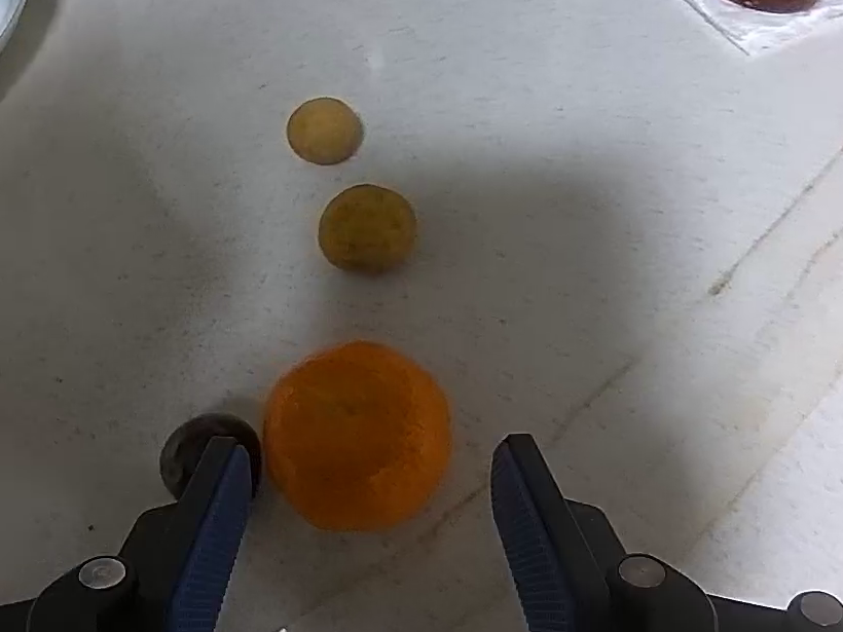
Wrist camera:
how wide would u say the orange near <357, 423> is
Use cm. Digits only.
Answer:
4.4
What depth would a depth sensor at the camera report for the orange near <357, 423>, in cm? Digits only.
Answer:
13.9
